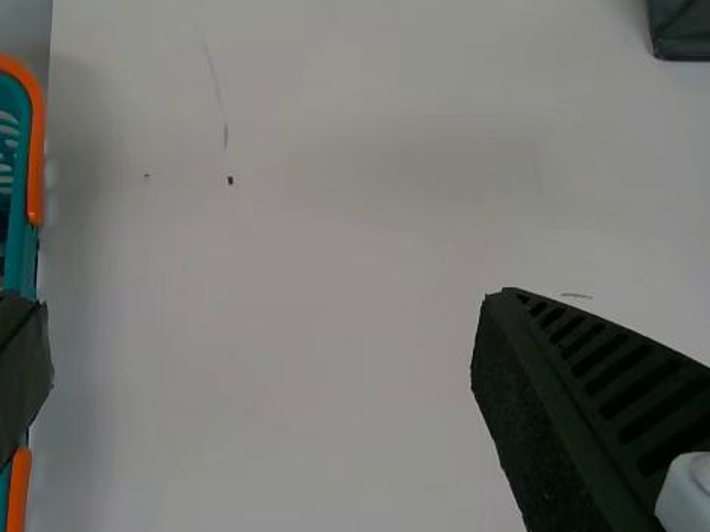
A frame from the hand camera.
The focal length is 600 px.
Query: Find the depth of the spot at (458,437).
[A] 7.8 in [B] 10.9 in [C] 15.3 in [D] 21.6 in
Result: C
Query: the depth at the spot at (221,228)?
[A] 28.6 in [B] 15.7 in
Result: B
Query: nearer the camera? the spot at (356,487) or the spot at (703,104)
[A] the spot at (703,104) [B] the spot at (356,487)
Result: B
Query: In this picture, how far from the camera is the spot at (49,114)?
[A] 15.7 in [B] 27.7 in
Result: A
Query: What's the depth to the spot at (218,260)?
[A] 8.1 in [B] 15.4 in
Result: B
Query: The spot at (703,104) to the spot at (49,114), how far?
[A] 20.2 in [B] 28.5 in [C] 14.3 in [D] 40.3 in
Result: A
